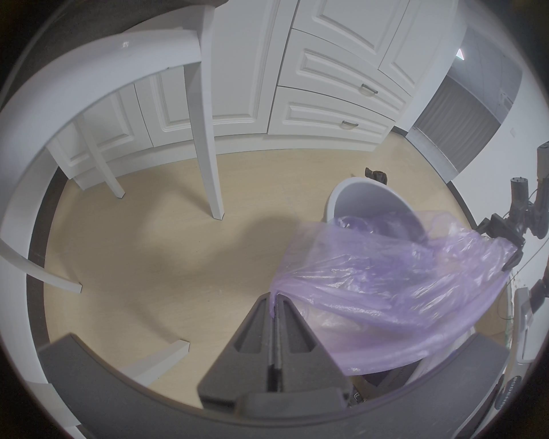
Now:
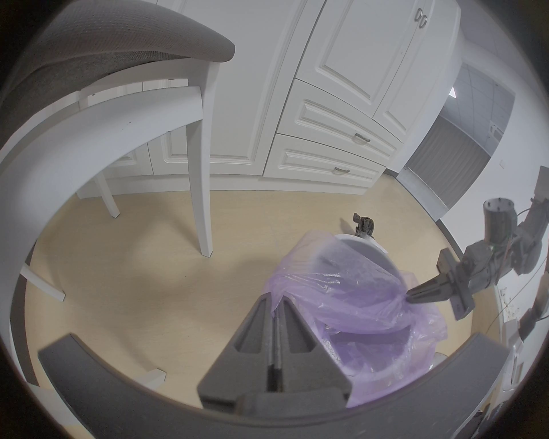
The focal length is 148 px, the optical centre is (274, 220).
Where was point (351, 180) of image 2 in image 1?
[360, 135]
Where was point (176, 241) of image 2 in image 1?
[185, 208]
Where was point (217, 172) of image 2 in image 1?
[220, 133]
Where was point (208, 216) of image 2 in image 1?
[216, 172]
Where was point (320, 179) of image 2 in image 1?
[328, 134]
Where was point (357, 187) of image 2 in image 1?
[366, 143]
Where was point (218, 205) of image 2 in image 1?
[224, 169]
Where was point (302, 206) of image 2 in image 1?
[311, 163]
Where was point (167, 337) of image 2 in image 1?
[187, 305]
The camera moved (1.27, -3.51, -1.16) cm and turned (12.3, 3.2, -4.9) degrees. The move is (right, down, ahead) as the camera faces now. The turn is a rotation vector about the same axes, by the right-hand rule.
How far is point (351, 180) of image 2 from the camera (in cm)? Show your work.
In image 1: (360, 135)
Lens distortion: too large to triangulate
Depth: about 78.4 cm
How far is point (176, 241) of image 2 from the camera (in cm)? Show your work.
In image 1: (185, 208)
Lens distortion: too large to triangulate
Depth: about 38.6 cm
